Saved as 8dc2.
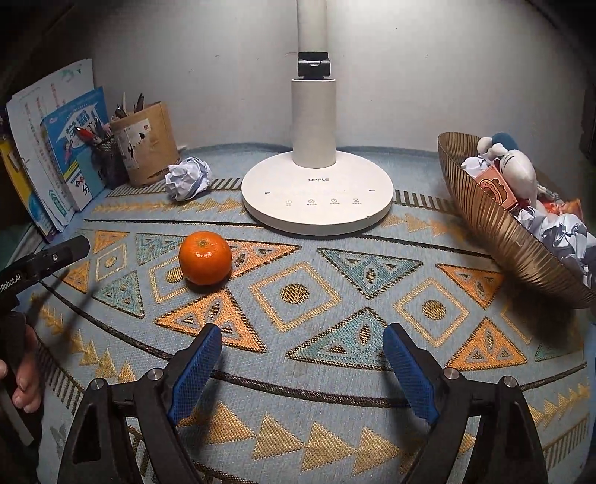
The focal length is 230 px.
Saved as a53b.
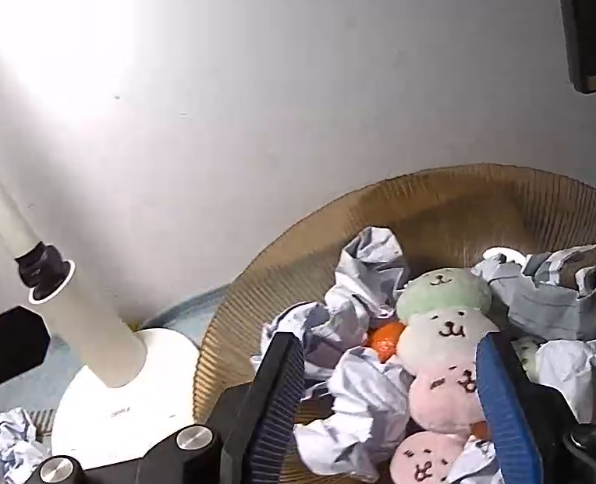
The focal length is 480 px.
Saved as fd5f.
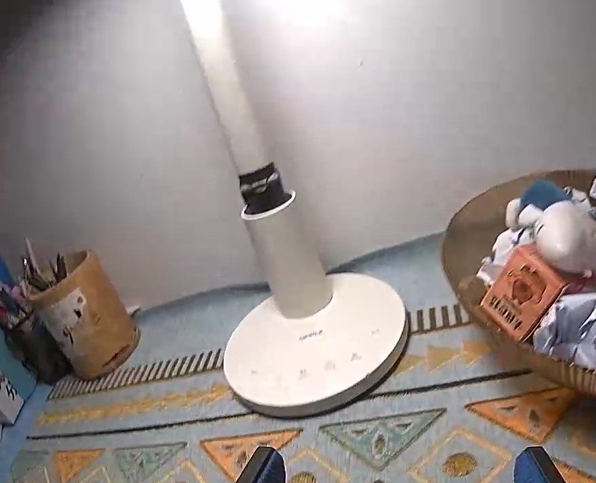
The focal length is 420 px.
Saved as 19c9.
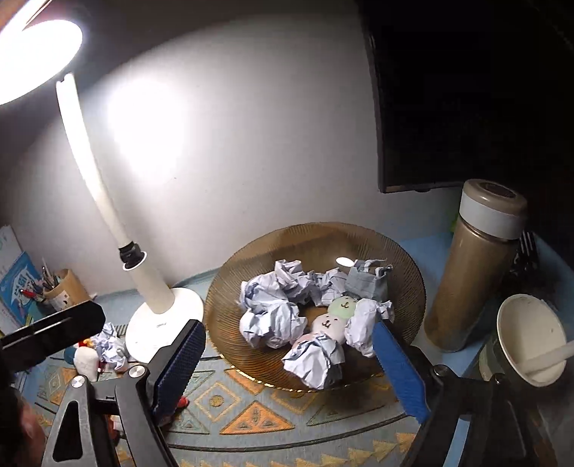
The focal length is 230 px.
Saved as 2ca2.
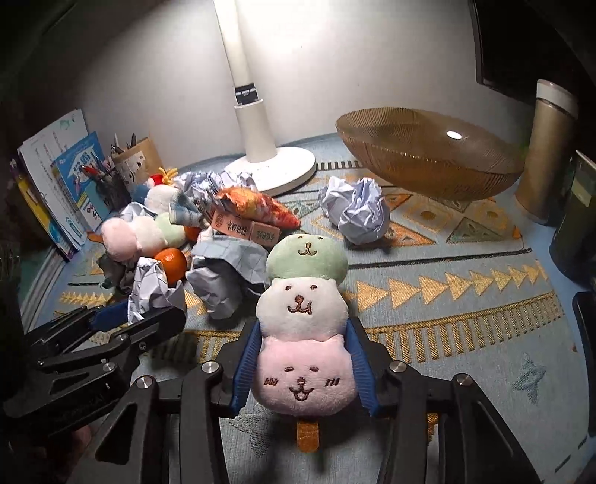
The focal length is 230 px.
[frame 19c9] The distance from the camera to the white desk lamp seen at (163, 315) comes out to 34 cm.
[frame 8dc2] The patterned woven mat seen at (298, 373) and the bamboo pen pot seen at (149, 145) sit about 34 cm from each other.
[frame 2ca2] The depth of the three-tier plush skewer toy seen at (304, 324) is 11 cm.
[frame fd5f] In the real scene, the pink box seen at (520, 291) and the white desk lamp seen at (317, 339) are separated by 16 cm, point to point.
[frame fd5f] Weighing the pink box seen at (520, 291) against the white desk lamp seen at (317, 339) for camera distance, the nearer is the pink box.
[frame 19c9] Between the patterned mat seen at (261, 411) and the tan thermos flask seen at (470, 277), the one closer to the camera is the tan thermos flask.
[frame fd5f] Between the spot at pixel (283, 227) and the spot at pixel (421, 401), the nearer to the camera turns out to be the spot at pixel (421, 401).
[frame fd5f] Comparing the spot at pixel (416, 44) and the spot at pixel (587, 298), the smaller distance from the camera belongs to the spot at pixel (587, 298).
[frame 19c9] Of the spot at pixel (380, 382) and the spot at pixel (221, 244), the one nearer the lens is the spot at pixel (380, 382).
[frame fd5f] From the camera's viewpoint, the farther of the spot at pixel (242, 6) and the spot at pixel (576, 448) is the spot at pixel (242, 6).
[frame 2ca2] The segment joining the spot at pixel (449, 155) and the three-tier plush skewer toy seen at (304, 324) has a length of 37 cm.
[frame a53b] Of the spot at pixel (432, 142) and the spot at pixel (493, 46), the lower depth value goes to the spot at pixel (493, 46).
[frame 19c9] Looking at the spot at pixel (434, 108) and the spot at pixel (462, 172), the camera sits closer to the spot at pixel (434, 108).
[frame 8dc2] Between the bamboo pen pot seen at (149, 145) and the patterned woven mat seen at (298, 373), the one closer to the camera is the patterned woven mat.
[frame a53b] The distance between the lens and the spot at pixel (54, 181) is 35 cm.
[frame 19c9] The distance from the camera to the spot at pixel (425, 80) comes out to 18 cm.
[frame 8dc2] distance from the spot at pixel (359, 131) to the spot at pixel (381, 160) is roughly 5 cm
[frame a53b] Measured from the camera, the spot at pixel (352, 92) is 30 cm away.
